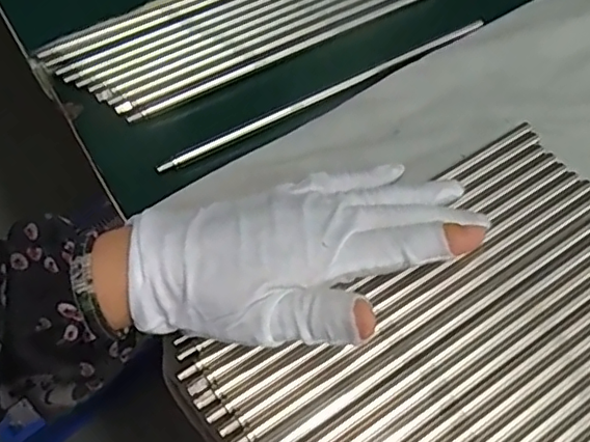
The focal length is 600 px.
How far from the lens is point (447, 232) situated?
27.0 cm

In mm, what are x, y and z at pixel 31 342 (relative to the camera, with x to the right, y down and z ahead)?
(-104, 48, 239)

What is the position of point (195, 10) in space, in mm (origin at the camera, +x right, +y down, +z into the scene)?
(-68, -143, 411)

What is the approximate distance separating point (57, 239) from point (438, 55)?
0.253 meters

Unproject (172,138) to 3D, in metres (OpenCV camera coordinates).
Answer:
(-0.073, -0.049, 0.362)

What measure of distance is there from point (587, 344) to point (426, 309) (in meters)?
0.073

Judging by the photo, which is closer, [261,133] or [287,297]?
[287,297]

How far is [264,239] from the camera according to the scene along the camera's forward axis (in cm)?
26.3

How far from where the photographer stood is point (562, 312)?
0.935ft

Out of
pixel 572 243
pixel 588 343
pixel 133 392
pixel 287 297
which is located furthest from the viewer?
pixel 133 392

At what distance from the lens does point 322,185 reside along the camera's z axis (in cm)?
30.8

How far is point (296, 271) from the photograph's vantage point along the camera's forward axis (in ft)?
0.833

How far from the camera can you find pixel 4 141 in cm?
81.3

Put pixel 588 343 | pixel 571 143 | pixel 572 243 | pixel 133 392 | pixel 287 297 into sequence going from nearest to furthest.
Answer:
pixel 287 297 → pixel 588 343 → pixel 572 243 → pixel 571 143 → pixel 133 392

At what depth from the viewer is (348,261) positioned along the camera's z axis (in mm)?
260

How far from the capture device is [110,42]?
1.308 ft

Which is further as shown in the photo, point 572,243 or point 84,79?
point 84,79

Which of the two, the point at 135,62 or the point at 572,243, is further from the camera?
the point at 135,62

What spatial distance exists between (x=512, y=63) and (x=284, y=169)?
0.162 meters

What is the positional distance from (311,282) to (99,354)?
3.93 inches

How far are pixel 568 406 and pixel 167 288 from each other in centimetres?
17.9

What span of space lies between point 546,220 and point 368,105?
12.2 centimetres

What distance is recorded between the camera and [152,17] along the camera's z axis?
40.9cm
